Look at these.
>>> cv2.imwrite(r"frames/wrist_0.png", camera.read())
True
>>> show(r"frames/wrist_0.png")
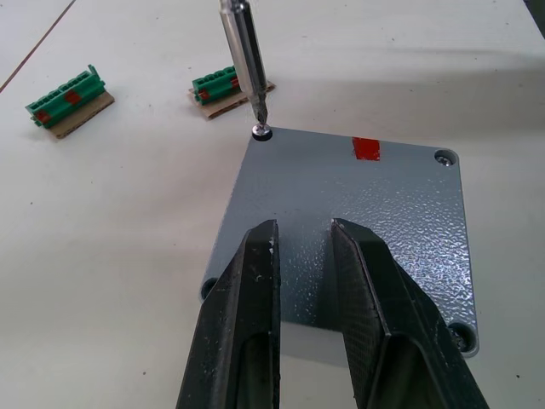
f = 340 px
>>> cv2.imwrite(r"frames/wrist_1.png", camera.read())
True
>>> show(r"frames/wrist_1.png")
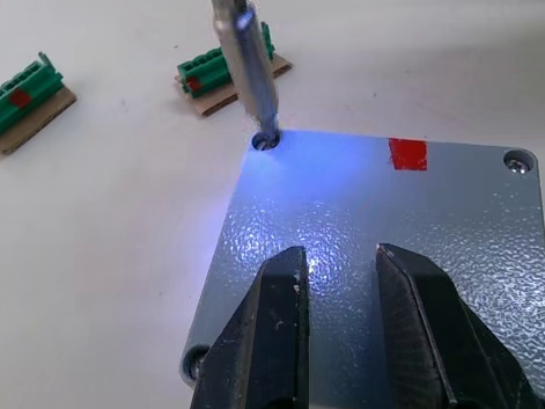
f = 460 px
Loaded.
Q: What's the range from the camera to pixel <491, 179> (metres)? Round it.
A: 0.11
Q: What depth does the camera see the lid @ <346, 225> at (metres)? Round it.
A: 0.11
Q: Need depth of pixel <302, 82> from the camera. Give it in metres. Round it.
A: 0.22
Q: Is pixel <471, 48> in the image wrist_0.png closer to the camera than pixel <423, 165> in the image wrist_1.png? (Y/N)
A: N.
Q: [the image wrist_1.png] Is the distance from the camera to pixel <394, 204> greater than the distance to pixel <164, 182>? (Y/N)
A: N.
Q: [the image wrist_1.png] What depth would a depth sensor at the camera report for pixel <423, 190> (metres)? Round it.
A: 0.11
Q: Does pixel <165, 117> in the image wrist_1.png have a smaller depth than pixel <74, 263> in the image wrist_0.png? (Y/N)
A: N.
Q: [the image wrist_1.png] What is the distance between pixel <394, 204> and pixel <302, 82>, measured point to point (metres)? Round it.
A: 0.13
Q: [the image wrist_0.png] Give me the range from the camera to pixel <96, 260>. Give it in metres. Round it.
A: 0.16
